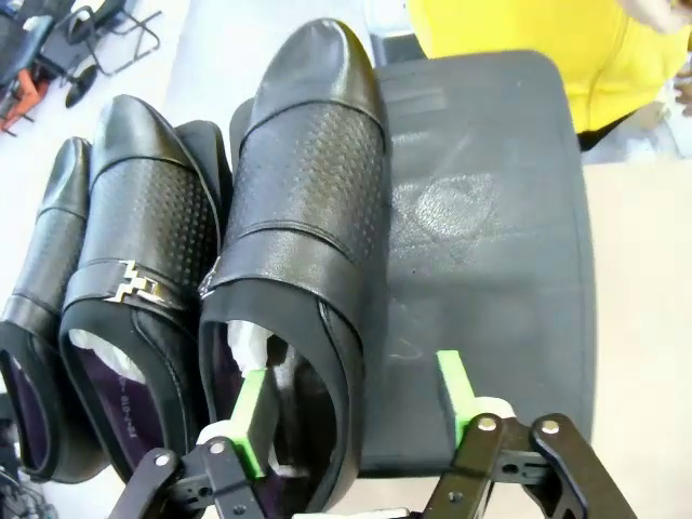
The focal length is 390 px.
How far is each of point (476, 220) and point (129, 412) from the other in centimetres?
24.2

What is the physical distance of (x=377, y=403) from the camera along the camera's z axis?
233mm

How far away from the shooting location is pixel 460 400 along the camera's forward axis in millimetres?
109

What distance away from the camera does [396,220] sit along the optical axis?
223 millimetres

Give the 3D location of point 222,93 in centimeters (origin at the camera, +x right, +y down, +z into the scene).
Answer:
(-57.3, -78.4, 161.2)

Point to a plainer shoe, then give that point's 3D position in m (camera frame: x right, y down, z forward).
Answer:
(49, 258), at (-0.217, -0.005, 0.227)

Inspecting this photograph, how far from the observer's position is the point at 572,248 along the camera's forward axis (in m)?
0.199

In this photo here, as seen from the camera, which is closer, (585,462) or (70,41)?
(585,462)

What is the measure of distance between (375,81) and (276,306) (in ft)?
0.459

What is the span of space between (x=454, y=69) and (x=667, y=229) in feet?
0.772

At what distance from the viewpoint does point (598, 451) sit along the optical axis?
24.3cm

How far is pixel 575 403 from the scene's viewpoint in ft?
0.660

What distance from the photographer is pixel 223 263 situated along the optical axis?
0.518 feet

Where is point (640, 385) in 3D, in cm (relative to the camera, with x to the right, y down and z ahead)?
(23.6, 9.6, 24.3)

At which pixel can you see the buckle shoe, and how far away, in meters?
(136, 238), 0.193 meters

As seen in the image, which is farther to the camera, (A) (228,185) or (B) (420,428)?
(A) (228,185)

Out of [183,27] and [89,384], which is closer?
[89,384]

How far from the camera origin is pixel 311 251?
15.2cm

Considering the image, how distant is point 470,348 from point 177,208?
0.189 meters
